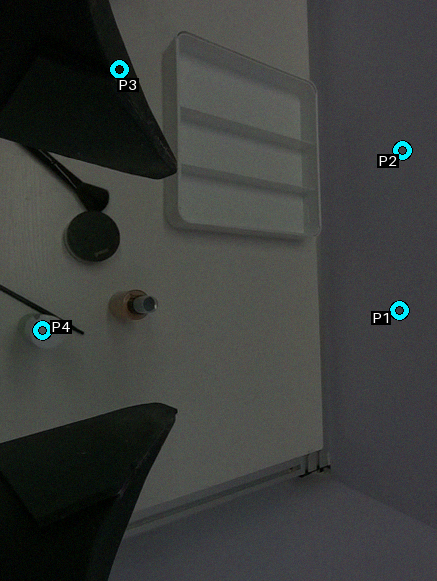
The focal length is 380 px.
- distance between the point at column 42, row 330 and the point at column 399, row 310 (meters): 0.51
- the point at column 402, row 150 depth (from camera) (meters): 0.58
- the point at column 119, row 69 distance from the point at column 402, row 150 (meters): 0.61
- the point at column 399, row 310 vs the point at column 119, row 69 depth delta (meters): 0.51
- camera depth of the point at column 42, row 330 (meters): 0.34
